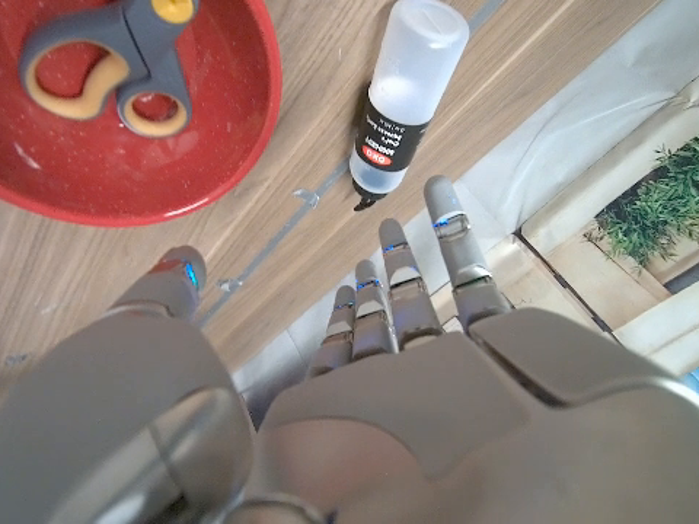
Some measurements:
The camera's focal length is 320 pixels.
1. Tell me which of the small white bottle @ 399,95 and pixel 262,253 is more distant from the lens. Answer in a sentence.
Between the small white bottle @ 399,95 and pixel 262,253, the more distant from the lens is pixel 262,253.
2. What's the z-distance of pixel 37,352 from the camera? Tell me briefly.
The distance from the camera to pixel 37,352 is 13.0 inches.
3. How far from the camera would you say pixel 267,239 is? Tell me briefly.
Measured from the camera, pixel 267,239 is 16.1 inches away.
4. Depth of pixel 529,258 from the viewer? Tell me briefly.
Pixel 529,258 sits 20.9 inches from the camera.
5. What's the as-the-crow-flies distance from the small white bottle @ 399,95 to pixel 37,352? Answer in a sentence.
Pixel 37,352 lies at a distance from the small white bottle @ 399,95 of about 17.8 inches.
6. Distance from camera to pixel 631,288: does it exceed 42 inches?
no
7. What is the depth value of pixel 372,48? Tell me briefly.
Pixel 372,48 appears at a camera distance of 10.8 inches.
